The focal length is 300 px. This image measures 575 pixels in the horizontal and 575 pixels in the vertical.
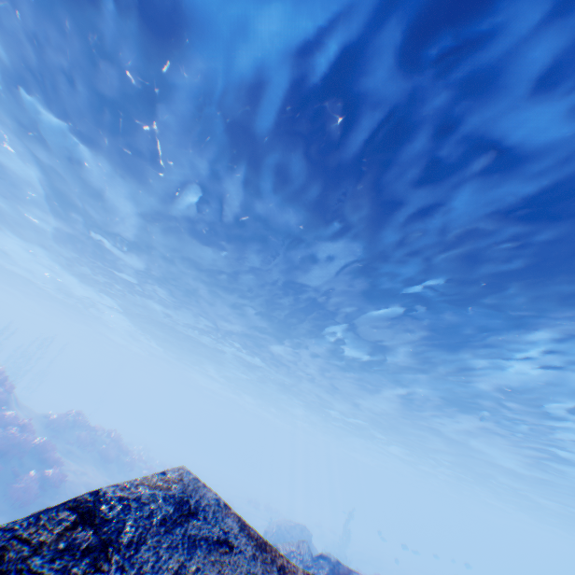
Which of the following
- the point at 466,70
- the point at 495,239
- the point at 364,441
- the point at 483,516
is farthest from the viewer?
the point at 483,516

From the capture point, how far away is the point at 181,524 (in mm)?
1755

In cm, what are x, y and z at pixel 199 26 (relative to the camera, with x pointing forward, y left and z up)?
(658, 192, 566)

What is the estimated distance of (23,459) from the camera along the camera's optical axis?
1450cm

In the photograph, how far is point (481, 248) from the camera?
8.57 m

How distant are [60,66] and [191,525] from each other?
40.1ft

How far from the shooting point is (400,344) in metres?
15.3

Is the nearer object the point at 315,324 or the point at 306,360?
the point at 315,324

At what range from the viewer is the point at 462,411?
19802 millimetres

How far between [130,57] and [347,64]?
570 cm

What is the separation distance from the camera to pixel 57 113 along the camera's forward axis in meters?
10.6

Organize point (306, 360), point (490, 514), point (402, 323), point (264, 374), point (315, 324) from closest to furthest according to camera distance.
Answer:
1. point (402, 323)
2. point (315, 324)
3. point (306, 360)
4. point (264, 374)
5. point (490, 514)

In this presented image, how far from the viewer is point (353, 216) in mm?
9361

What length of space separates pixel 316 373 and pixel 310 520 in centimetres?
3280

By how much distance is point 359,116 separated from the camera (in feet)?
22.5

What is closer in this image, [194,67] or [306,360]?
[194,67]

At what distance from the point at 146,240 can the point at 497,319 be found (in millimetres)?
16688

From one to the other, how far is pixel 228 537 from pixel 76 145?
1437cm

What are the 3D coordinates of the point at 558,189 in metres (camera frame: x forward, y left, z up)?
(6.53, -5.94, 2.15)

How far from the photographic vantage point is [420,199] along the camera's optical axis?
8.00 m

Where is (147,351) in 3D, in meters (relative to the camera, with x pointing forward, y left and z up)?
(53.11, 24.96, -11.41)

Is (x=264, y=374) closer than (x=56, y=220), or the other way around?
(x=56, y=220)

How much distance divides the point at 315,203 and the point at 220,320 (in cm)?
1562
